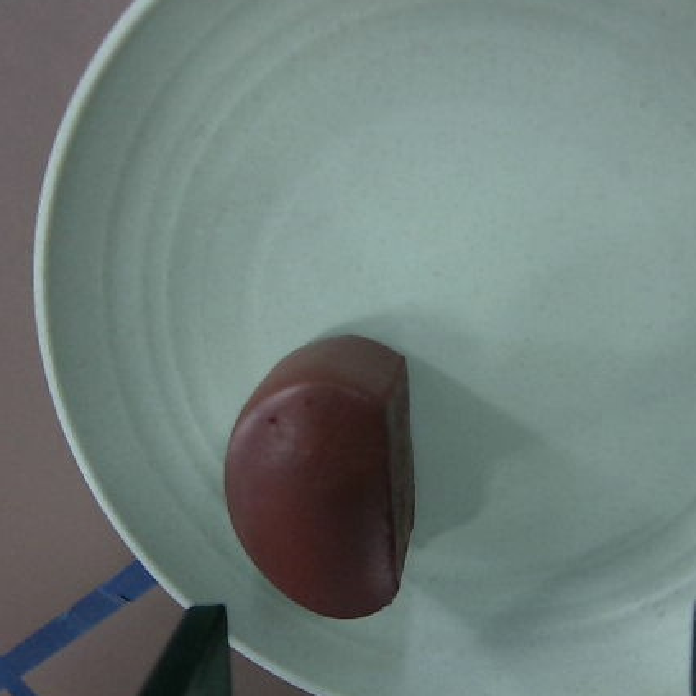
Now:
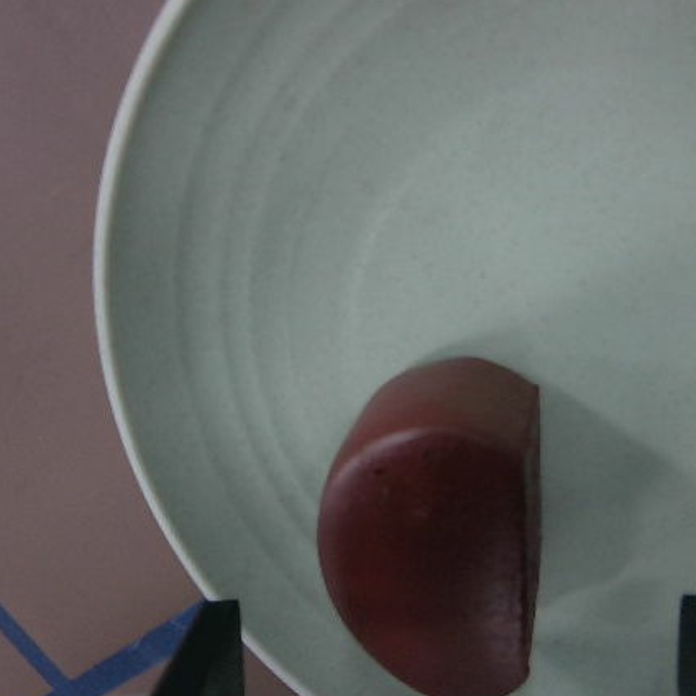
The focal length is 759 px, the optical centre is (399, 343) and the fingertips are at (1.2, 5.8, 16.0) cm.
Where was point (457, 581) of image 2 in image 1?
[336, 508]
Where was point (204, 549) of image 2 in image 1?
[129, 508]
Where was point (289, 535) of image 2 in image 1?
[204, 497]
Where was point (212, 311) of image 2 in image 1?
[135, 302]
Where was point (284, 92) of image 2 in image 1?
[195, 121]
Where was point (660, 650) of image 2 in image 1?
[516, 579]
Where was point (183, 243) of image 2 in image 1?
[110, 244]
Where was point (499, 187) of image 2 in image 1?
[369, 198]
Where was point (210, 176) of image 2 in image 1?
[134, 188]
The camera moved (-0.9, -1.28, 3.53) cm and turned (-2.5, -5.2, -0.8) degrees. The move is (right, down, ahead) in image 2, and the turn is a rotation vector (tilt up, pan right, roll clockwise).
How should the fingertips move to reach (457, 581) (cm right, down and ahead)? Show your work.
In image 1: (336, 508)
Lens distortion: small
Corrected for the turn = (336, 508) rotated by (2.5, 5.2, 0.8) degrees = (403, 473)
Shift in y = 473 - 581 = -108 px
Pixels from centre = 473 - 343 = 130 px
Depth = (focal length * move down - pixels from centre * move ahead) / shift = (759 * (-1.28) - 130 * 3.53) / (-108) = (-971.52 - 458.9) / (-108) = -1430.42 / (-108) = 13.2 cm
Right of the camera = (x - centre x) * depth / focal length = (457 - 399) * 13.2 / 759 = 1.0 cm
Down from the camera = (y - centre y) * depth / focal length = (581 - 343) * 13.2 / 759 = 4.1 cm
From the fingertips = (right, down, depth) - fingertips = (1.0, 4.1, 13.2) - (1.2, 5.8, 16.0) = (-0.2, -1.7, -2.8) cm
Is that point where the fingertips would close? no
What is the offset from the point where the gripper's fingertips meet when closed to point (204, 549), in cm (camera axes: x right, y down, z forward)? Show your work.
In image 1: (129, 508)
Lens distortion: small
Corrected for the turn = (129, 508) rotated by (2.5, 5.2, 0.8) degrees = (204, 466)
Shift in y = 466 - 549 = -83 px
Pixels from centre = 466 - 343 = 123 px
Depth = (focal length * move down - pixels from centre * move ahead) / shift = (759 * (-1.28) - 123 * 3.53) / (-83) = (-971.52 - 434.19) / (-83) = -1405.71 / (-83) = 16.9 cm
Right of the camera = (x - centre x) * depth / focal length = (204 - 399) * 16.9 / 759 = -4.3 cm
Down from the camera = (y - centre y) * depth / focal length = (549 - 343) * 16.9 / 759 = 4.6 cm
From the fingertips = (right, down, depth) - fingertips = (-4.3, 4.6, 16.9) - (1.2, 5.8, 16.0) = (-5.5, -1.2, 0.9) cm
Is that point where the fingertips would close? no
